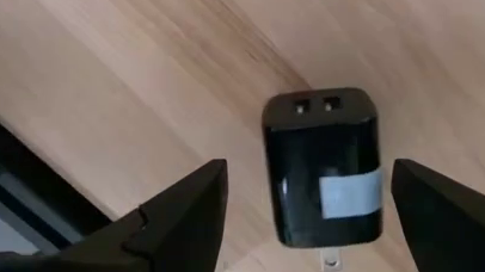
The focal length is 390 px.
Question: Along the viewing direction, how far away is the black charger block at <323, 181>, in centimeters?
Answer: The depth is 10.5 centimeters.

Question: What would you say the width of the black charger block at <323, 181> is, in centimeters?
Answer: Best guess: 3.0 centimeters.

